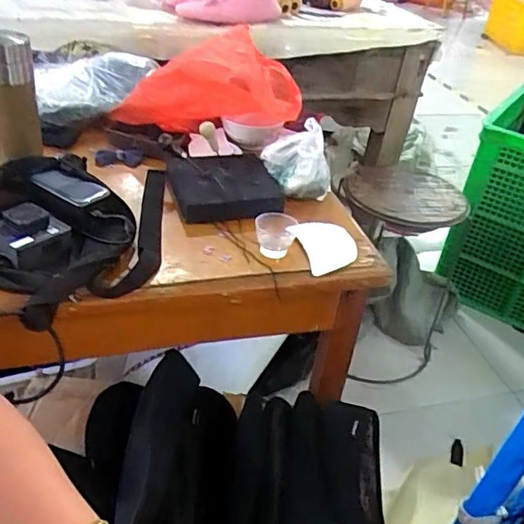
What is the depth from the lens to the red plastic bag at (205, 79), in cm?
94.1
